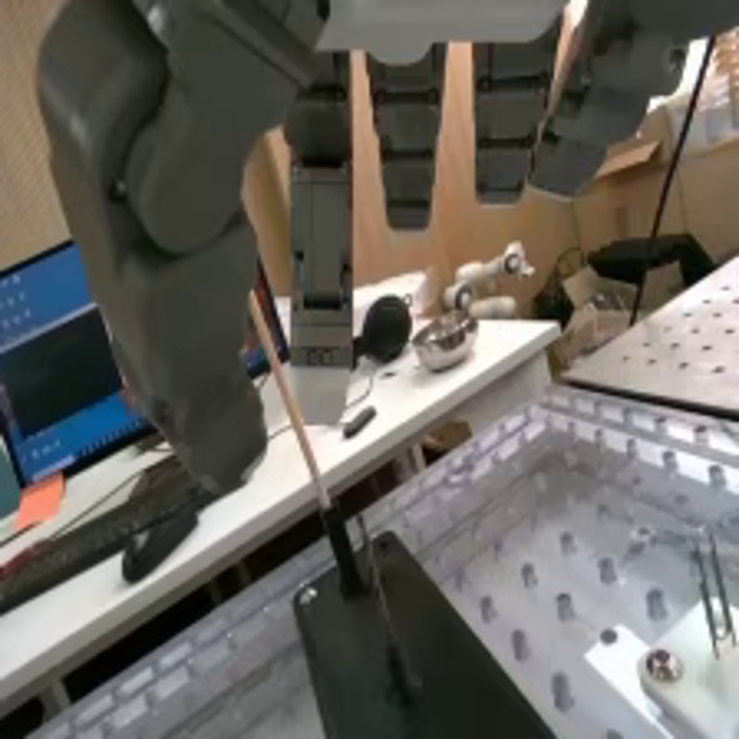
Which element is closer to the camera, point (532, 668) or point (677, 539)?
point (532, 668)

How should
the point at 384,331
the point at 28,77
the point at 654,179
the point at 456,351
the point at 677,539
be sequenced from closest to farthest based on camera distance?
the point at 677,539
the point at 456,351
the point at 384,331
the point at 28,77
the point at 654,179

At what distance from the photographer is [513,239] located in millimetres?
2952

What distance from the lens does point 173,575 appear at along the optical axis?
1.832 feet

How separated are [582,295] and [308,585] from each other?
2.52 m

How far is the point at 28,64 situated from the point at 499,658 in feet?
9.49

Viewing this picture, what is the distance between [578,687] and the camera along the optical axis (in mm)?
162

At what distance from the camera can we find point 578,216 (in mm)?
3139

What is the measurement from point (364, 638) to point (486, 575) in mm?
65

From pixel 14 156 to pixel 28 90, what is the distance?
0.25m

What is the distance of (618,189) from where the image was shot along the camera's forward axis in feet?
9.05

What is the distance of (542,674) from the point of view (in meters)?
0.17

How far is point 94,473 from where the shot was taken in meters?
1.26

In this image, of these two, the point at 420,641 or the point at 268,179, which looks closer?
the point at 420,641

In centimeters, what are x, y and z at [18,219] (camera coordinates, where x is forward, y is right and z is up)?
(218.8, -174.0, 54.6)

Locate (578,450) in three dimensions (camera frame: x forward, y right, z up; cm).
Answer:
(28.7, 13.0, -4.0)

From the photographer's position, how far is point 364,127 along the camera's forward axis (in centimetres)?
253.7

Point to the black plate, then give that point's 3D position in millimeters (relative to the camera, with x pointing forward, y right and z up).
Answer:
(420, 651), at (194, 20, -92)
